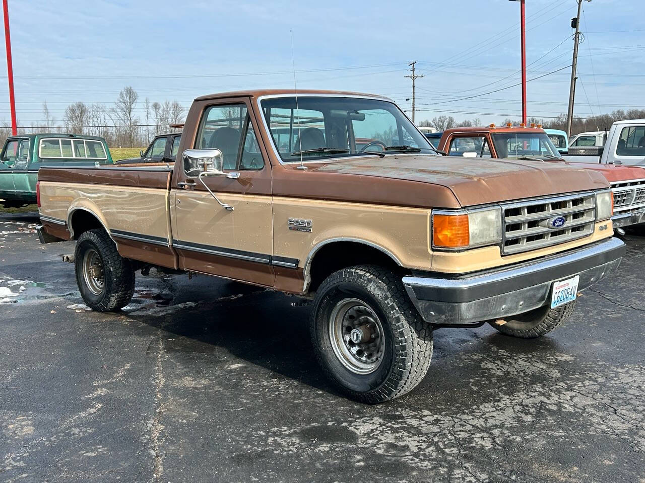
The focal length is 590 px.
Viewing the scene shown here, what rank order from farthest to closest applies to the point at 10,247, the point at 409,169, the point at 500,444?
the point at 10,247 → the point at 409,169 → the point at 500,444

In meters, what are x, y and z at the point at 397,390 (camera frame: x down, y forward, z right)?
(0.91, 3.59, 0.46)

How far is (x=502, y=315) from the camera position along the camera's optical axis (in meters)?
3.48

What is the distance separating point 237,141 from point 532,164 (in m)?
2.20

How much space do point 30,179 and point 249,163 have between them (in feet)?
34.8

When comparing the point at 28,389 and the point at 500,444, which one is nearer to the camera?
the point at 500,444

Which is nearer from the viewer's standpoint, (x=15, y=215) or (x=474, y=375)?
(x=474, y=375)

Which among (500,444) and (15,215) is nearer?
(500,444)

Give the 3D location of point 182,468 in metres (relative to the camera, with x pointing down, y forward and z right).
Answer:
(1.19, 3.05, -0.73)

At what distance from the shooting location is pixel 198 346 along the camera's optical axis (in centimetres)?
499

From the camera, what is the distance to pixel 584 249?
13.2ft

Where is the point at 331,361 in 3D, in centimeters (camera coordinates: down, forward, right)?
(81, 393, 6)

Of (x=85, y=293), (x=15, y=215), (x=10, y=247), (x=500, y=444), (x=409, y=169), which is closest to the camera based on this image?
(x=500, y=444)

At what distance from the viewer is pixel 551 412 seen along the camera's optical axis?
142 inches

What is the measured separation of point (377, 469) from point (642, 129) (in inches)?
359

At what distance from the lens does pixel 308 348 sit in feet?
16.0

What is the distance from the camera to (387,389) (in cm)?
362

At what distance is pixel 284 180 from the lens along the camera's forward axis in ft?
13.3

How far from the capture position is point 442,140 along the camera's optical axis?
9430 millimetres

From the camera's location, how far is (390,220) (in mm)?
3438

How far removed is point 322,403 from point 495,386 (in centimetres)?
121

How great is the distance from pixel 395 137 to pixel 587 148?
701 cm

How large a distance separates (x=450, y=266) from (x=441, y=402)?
3.47ft
